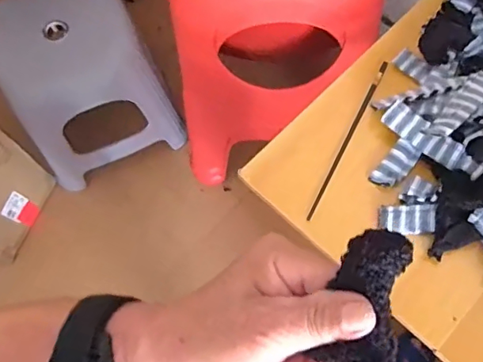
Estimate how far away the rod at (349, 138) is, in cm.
61.6
